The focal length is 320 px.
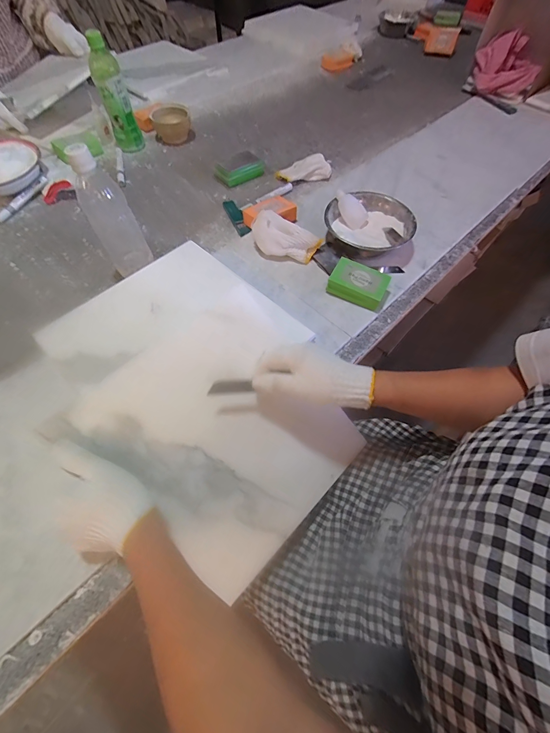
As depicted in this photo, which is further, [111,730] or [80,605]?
[111,730]

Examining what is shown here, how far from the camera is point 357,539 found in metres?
0.41

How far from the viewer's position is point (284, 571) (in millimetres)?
431

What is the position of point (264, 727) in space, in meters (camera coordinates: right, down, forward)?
(-0.007, 0.219, 0.192)

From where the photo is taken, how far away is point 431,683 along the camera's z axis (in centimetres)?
18.6

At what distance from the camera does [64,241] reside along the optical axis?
0.62 metres

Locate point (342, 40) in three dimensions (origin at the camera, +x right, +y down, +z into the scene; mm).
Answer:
(231, -1122, 1090)

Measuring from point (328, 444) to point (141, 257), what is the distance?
44.5cm

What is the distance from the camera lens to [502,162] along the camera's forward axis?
2.545 ft

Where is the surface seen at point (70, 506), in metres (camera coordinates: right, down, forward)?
(-0.205, 0.140, 0.317)

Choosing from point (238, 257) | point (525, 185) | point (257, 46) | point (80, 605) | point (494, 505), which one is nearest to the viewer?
point (494, 505)

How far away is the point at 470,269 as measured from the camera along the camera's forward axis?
1.41 meters

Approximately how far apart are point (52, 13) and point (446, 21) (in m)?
1.40

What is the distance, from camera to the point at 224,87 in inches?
37.40

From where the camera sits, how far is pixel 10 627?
0.33 m

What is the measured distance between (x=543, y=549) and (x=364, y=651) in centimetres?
25.0

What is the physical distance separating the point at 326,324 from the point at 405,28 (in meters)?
1.40

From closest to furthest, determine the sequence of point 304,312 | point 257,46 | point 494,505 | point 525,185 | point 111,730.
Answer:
1. point 494,505
2. point 304,312
3. point 525,185
4. point 111,730
5. point 257,46

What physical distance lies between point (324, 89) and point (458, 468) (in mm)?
1169

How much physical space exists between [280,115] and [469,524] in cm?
106.5

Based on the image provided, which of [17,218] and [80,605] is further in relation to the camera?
[17,218]

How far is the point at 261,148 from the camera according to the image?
31.79 inches
